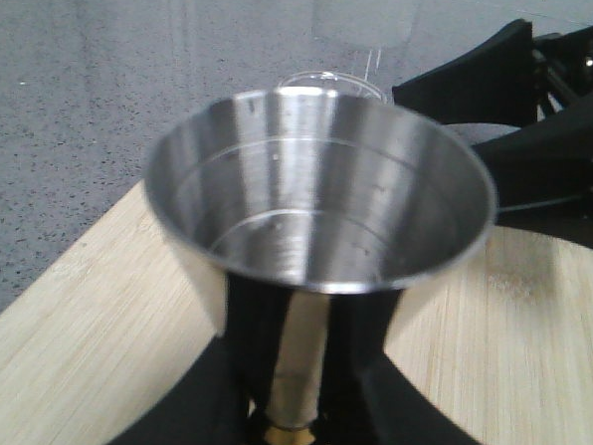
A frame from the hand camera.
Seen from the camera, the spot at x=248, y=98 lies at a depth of 9 centimetres.
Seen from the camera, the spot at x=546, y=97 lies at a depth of 25 centimetres.
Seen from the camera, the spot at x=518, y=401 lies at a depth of 18 centimetres.
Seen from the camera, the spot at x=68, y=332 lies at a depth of 18 centimetres.
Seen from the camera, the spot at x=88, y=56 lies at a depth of 41 centimetres.
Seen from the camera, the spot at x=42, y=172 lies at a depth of 28 centimetres.
